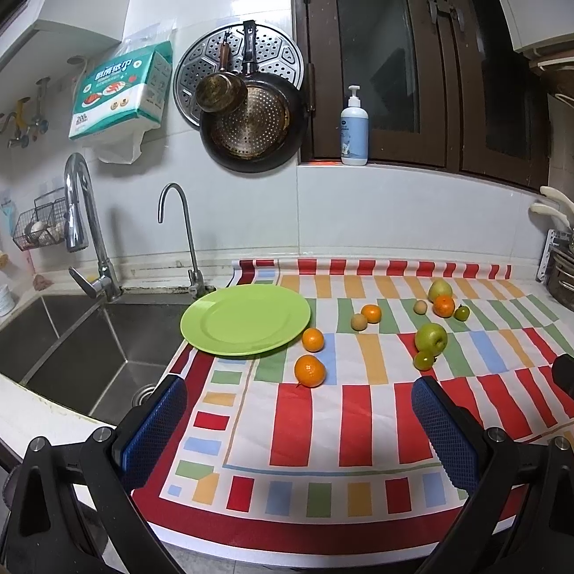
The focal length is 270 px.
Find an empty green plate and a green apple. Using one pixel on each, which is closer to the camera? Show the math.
Empty green plate: pixel (245, 320), depth ≈ 45.6 cm
Green apple: pixel (431, 339), depth ≈ 34.5 cm
Compare the depths: 34.5 < 45.6
Closer to the camera: green apple
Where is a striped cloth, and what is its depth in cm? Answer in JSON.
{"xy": [347, 424], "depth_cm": 27.6}
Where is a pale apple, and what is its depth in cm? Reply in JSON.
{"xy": [440, 289], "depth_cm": 46.9}
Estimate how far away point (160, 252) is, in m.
0.639
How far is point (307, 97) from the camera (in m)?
0.483
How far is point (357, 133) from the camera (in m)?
0.483
